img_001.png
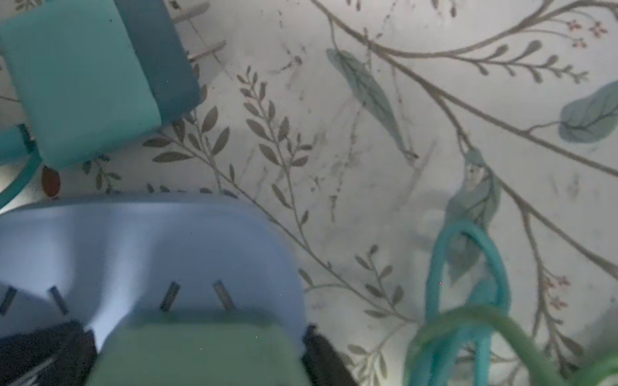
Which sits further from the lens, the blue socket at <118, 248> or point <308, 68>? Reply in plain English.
I'd go with point <308, 68>.
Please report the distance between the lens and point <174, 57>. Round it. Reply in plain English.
Approximately 11 centimetres.
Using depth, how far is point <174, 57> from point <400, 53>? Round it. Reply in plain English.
Looks like 8 centimetres.
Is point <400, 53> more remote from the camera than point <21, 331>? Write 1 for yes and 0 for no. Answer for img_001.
1
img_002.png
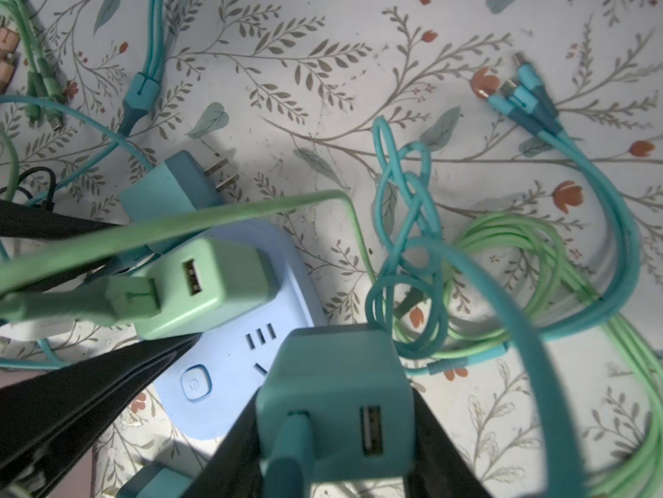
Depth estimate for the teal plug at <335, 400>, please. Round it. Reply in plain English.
7 centimetres or so.
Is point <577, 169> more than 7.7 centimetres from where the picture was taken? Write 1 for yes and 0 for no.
1
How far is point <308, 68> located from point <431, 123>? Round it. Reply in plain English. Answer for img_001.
Best guess: 4 centimetres.
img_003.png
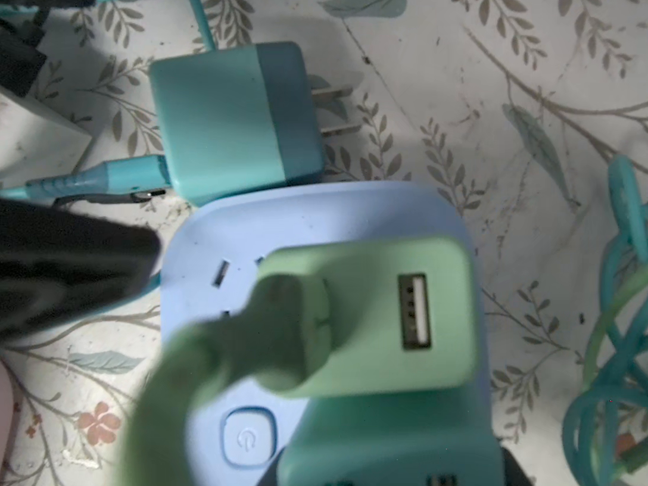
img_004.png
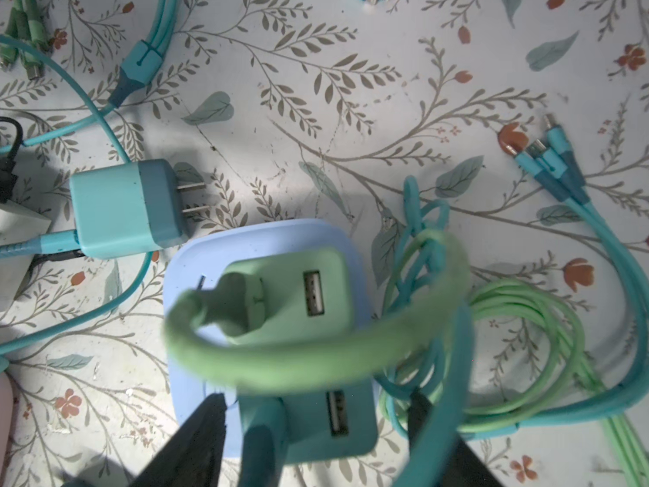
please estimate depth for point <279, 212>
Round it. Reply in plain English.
It's about 17 centimetres away.
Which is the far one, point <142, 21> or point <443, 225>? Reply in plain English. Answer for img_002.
The more distant is point <142, 21>.
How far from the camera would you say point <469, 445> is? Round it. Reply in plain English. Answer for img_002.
The depth is 15 centimetres.
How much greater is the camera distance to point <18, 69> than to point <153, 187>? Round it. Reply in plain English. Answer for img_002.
That's about 6 centimetres.
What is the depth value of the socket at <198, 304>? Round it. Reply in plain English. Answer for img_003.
Its depth is about 13 centimetres.
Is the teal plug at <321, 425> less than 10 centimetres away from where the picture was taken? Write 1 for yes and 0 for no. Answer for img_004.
1
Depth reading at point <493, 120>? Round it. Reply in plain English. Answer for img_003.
Around 14 centimetres.
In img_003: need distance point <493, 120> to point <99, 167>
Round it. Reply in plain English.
roughly 13 centimetres
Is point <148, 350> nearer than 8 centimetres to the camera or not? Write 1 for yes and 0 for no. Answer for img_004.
0
